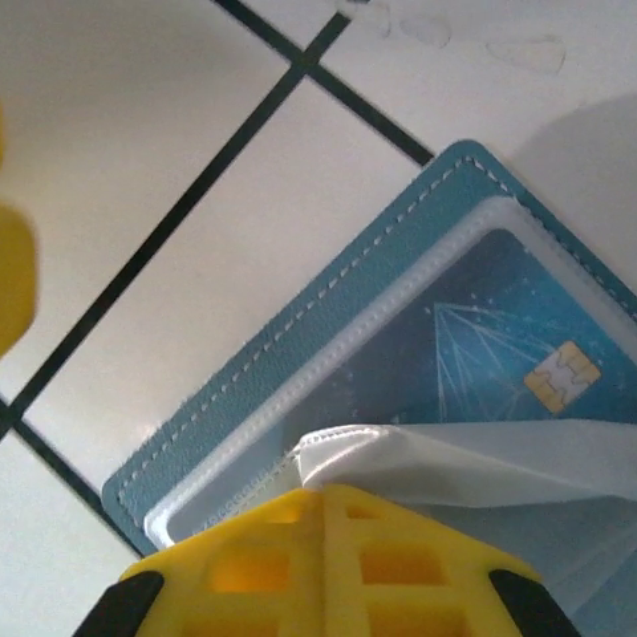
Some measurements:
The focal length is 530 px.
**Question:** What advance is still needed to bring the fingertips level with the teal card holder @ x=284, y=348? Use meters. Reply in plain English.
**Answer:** The axial distance from the jaws to the teal card holder @ x=284, y=348 is 0.024 m.

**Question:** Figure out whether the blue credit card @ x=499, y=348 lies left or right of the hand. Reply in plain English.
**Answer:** In the photo, the blue credit card @ x=499, y=348 is found to the right of the gripper.

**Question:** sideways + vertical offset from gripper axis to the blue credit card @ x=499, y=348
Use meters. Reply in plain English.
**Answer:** The alignment correction needed for the blue credit card @ x=499, y=348 in the gripper's frame is 0.032 m right and 0.026 m up.

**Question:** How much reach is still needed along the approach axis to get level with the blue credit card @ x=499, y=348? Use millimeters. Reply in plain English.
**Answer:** The approach depth from the fingertips to the blue credit card @ x=499, y=348 is about 15 mm.

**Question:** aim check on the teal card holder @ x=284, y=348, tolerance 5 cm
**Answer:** yes

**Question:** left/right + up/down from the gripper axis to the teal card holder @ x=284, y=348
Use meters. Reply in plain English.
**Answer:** The alignment correction needed for the teal card holder @ x=284, y=348 in the gripper frame is 0.007 m left and 0.021 m up.

